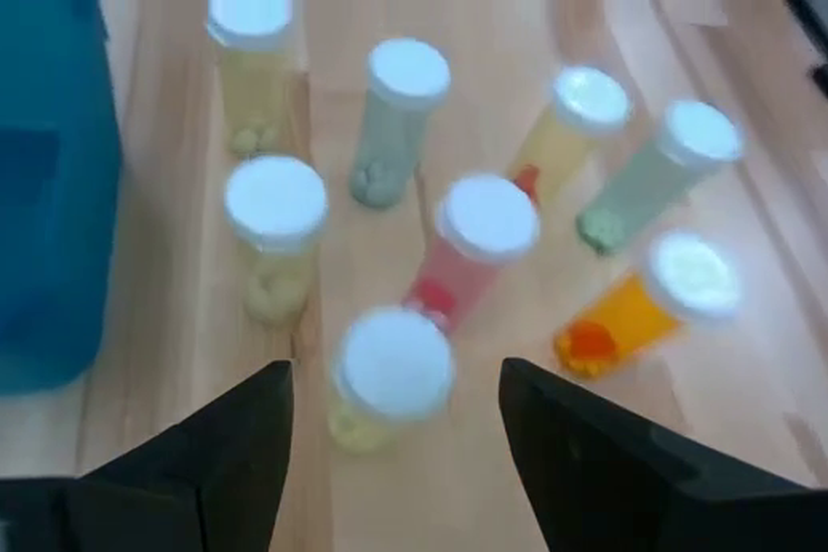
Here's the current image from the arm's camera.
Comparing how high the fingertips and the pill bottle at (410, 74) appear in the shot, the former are lower.
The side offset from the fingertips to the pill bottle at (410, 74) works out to 0.7 centimetres right.
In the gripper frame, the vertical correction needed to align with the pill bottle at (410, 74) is 6.5 centimetres up.
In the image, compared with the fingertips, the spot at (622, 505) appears lower.
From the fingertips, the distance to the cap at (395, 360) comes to 1.2 centimetres.
